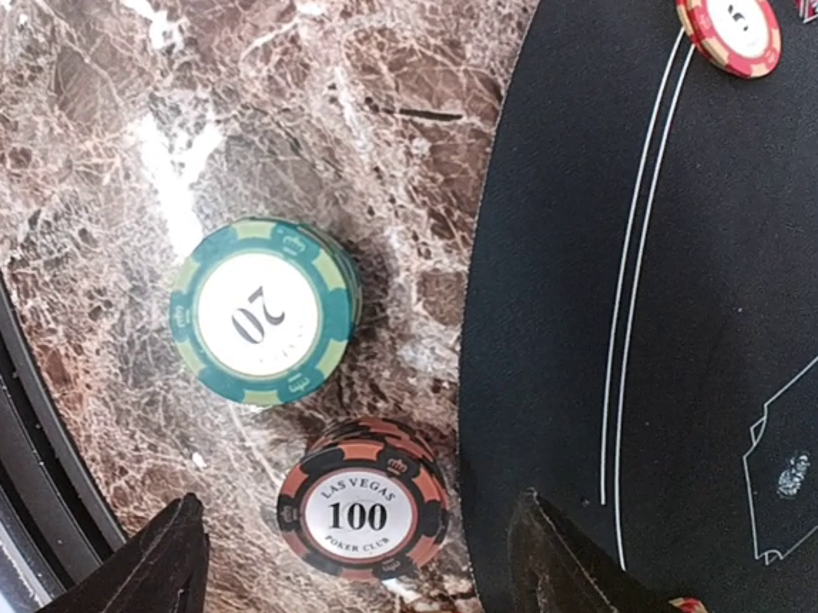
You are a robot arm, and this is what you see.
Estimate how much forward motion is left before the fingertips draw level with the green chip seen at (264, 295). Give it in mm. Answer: roughly 26 millimetres
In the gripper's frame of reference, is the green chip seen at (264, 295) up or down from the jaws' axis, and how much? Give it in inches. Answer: up: 1.6 inches
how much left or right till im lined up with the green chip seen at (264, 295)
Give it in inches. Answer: left: 0.8 inches
